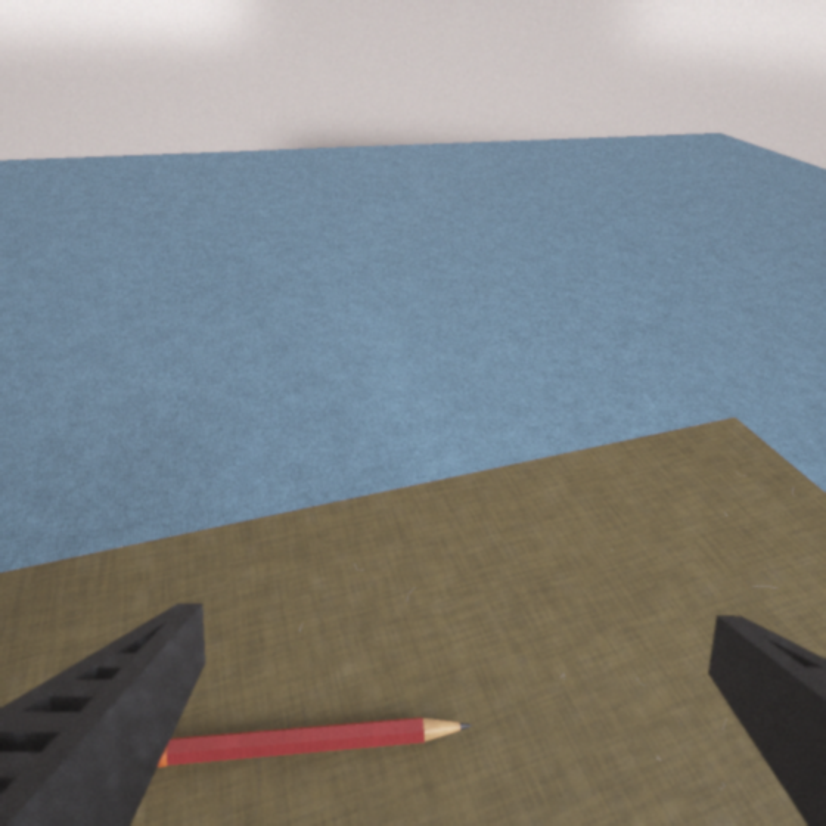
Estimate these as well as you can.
Along the line the hand is pointing, how far ahead of the fingertips does the pencil located at 306,739 lie (centimetres)?
Answer: Estimated 7.2cm.
How far away from the fingertips is pixel 214,708 (centimetres)?
Answer: The gap is 14.1cm.
Is 60cm more than the distance from the fingertips to pixel 664,466? True or false?
Answer: True.
Is the pencil located at 306,739 on the gripper's right or left side?
Answer: Left, I think.
distance gripper fingertips→pixel 717,699 (centimetres)?
Answer: 16.4cm away.
As seen by the hand camera, should the hand move up or down to line up on the pencil located at 306,739?
Answer: Should be down.
